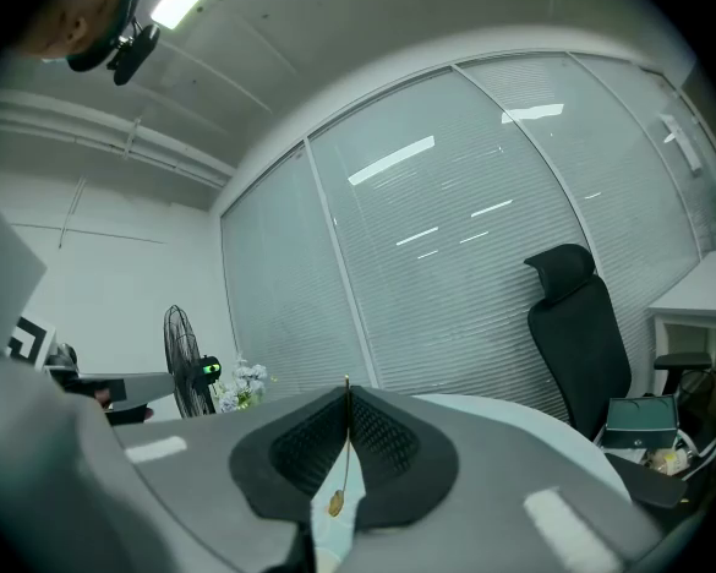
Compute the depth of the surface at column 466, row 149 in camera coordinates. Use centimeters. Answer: 69.2
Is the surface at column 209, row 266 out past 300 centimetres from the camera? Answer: No
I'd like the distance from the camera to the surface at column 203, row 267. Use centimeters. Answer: 141.6
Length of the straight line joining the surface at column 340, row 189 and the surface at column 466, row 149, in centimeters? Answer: 66.2
